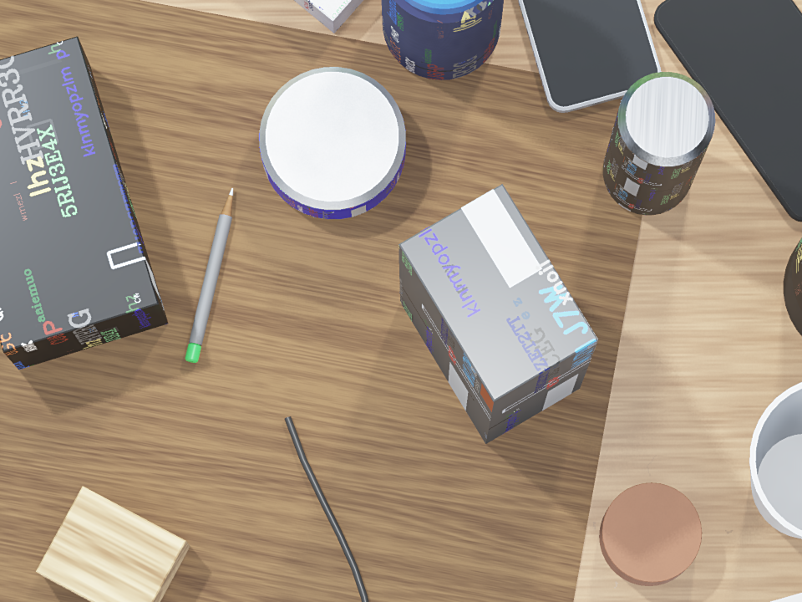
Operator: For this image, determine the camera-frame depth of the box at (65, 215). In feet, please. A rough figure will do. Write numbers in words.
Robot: five feet
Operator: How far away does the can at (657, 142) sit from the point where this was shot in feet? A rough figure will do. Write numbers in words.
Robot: five feet
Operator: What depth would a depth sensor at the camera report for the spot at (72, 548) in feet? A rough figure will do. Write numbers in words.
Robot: five feet
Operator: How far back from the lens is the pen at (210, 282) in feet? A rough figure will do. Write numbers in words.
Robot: five feet
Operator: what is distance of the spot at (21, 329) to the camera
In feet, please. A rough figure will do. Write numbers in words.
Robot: five feet
